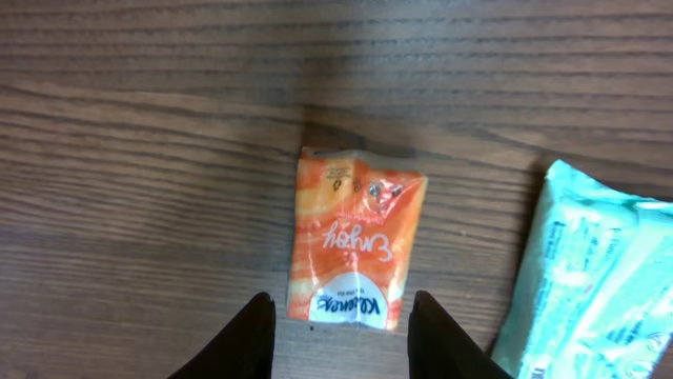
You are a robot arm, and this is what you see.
Input: To get the orange packet at (x=361, y=195) onto the small packet at (x=587, y=327), is the required image direction down or up?
Output: Down.
Input: What horizontal direction, left or right, takes the small packet at (x=587, y=327) to the orange packet at (x=361, y=195) in this picture?
Output: Left.
Input: Would a 30 millimeters advance of the gripper push its fingertips past the spot where they're even with the orange packet at (x=361, y=195)?
Output: Nope.
